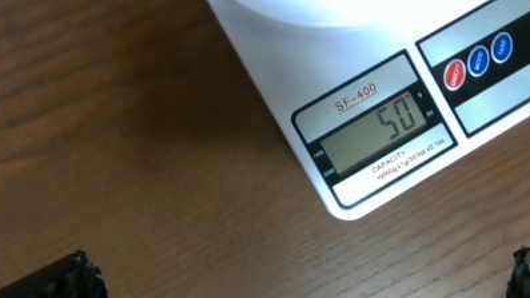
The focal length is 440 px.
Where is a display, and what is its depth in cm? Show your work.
Pixel: (394, 119)
Edges: (329, 158), (418, 107)
Size in pixels = √((418 - 329)² + (158 - 107)²) = 103 px
True size ≈ 5.1 cm
Depth = focal length × true size / size in pixels = 440 × 5.1 / 103 = 21.8 cm
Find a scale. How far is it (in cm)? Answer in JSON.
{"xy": [401, 66], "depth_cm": 21.5}
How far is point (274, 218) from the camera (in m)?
0.228
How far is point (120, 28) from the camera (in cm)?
23.9
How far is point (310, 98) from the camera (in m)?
0.213
